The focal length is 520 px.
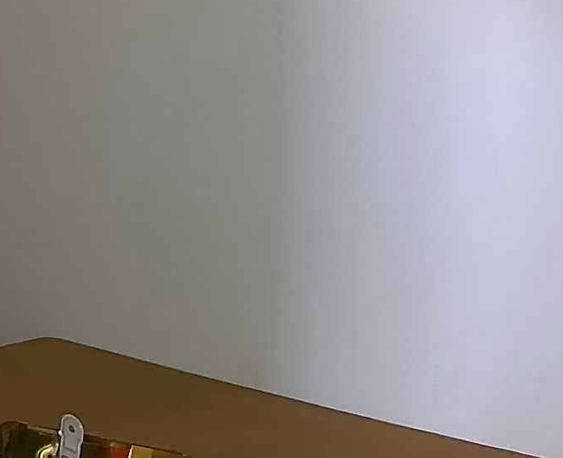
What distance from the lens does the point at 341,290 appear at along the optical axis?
68.3 centimetres

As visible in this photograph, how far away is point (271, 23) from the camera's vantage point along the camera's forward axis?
27.09 inches

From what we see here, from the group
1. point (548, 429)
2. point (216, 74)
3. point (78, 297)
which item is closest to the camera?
point (548, 429)

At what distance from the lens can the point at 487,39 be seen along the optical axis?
0.608 meters

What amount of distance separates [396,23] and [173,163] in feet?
1.227

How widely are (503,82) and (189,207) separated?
0.470 meters

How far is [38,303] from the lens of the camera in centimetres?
83.0

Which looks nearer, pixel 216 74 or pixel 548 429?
pixel 548 429

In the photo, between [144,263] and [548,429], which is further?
[144,263]

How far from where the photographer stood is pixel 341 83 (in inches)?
26.26

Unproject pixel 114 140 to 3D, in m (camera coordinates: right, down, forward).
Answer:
(-0.250, -0.143, 0.769)

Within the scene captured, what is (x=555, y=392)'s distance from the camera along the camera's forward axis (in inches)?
23.68

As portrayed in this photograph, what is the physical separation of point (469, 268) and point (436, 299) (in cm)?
5.9

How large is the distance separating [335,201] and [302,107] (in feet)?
0.432

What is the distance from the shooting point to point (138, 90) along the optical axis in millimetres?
752

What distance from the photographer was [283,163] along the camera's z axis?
697 mm

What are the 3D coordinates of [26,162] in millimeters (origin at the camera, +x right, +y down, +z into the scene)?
(-431, -131, 821)

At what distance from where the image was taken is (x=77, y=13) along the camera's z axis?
777 millimetres

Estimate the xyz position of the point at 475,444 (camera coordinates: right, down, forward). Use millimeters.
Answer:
(278, 274, 632)

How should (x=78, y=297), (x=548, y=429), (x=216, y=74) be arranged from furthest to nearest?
(x=78, y=297) → (x=216, y=74) → (x=548, y=429)

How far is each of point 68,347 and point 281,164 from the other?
44.9 centimetres

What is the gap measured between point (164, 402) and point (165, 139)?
1.230ft
